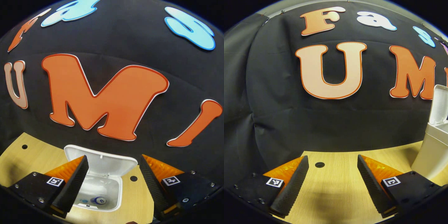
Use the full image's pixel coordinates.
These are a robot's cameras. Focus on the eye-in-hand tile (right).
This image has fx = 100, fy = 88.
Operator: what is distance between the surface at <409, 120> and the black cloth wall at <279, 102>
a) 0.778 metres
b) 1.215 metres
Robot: a
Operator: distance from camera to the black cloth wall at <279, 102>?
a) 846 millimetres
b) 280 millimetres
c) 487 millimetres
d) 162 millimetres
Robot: c
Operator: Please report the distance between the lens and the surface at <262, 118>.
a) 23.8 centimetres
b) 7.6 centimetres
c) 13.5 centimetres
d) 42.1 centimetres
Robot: d
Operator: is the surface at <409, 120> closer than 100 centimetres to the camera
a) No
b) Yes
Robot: b
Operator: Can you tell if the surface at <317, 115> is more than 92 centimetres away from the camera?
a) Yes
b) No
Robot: b
